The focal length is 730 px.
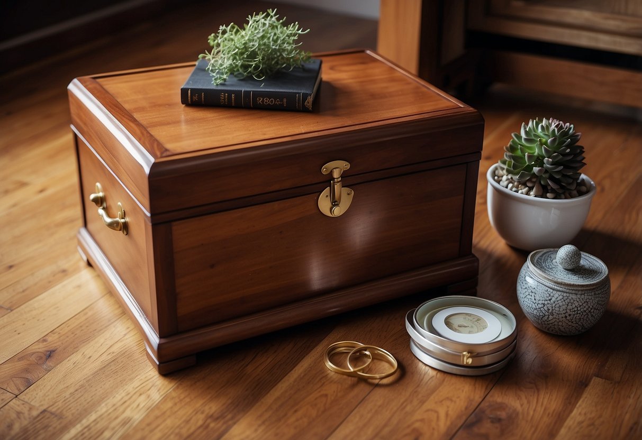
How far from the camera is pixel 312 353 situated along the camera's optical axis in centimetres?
126

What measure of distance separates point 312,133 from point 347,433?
1.55 ft

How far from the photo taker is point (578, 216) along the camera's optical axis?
58.6 inches

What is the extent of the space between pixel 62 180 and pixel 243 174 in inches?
36.1

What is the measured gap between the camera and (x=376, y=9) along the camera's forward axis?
3.45 m

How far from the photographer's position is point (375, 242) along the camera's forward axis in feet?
4.32

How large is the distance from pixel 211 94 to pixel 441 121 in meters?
0.40

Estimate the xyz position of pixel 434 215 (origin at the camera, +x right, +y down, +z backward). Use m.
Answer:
(0.21, -0.01, -1.35)

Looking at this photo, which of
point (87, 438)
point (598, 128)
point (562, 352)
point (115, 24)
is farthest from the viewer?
point (115, 24)

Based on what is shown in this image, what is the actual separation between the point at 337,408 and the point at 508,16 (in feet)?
5.15

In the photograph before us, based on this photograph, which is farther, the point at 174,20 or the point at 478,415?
the point at 174,20

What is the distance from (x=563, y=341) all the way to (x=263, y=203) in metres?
0.59

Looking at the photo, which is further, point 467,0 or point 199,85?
point 467,0

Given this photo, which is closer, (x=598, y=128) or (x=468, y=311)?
(x=468, y=311)

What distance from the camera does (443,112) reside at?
1.29 m

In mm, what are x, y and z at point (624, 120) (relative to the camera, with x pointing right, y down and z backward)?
(950, -310, -2289)

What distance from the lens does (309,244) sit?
125 centimetres

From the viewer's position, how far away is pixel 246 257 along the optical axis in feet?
3.93

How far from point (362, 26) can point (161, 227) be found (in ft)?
7.91

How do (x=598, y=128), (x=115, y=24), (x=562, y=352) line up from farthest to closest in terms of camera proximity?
(x=115, y=24) → (x=598, y=128) → (x=562, y=352)

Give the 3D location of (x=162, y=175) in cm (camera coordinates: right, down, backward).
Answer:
(-23, -7, -108)

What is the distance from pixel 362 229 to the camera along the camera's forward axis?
129 centimetres

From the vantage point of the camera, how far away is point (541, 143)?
1433 millimetres
